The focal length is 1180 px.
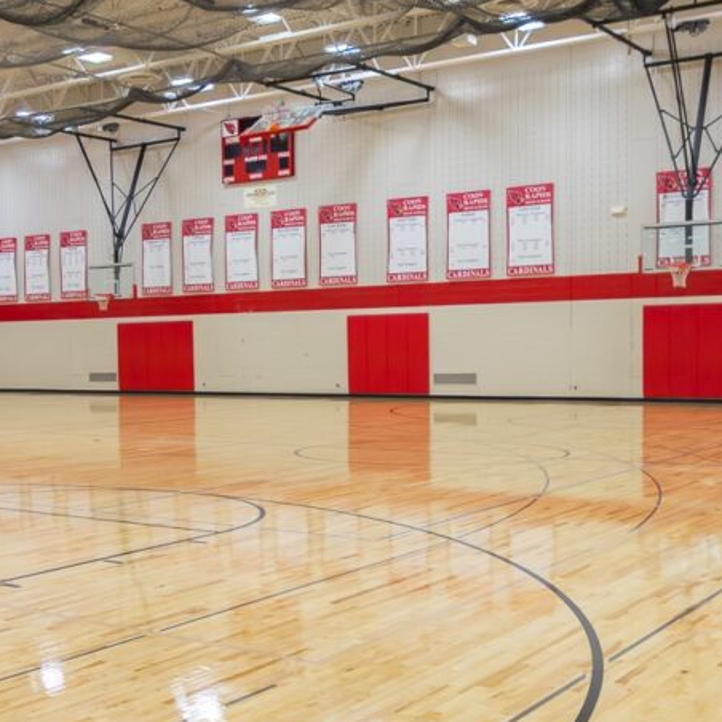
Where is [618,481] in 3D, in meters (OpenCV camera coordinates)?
(1.97, 0.95, 9.54)

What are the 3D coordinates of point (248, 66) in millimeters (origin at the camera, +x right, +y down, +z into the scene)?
(-1342, -3428, 14008)

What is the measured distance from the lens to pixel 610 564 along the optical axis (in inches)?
239

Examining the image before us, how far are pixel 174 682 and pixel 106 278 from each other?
71.9 feet

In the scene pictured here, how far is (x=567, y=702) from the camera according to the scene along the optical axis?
379 cm

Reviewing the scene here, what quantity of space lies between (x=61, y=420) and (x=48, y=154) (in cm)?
1080

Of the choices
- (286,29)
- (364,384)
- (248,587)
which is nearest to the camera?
(248,587)

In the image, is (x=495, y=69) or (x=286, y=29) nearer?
(x=286, y=29)

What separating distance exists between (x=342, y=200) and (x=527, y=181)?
361cm

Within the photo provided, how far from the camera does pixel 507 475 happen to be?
1002 centimetres

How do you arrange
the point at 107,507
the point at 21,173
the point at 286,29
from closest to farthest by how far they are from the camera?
the point at 107,507 < the point at 286,29 < the point at 21,173

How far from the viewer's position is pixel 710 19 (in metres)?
18.9

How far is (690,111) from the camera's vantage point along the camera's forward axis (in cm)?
1941

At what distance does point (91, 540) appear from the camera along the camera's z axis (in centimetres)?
670

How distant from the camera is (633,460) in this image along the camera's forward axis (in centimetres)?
1109

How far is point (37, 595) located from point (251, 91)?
17.9m

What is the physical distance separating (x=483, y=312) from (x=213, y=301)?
19.1 feet

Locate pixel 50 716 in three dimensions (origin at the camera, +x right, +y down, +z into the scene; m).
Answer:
(-0.96, 1.10, 3.52)

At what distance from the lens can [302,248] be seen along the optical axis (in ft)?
75.6

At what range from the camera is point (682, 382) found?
19721 millimetres

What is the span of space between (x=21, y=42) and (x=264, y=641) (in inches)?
379

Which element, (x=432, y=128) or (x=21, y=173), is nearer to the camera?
(x=432, y=128)

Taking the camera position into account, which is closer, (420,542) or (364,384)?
(420,542)
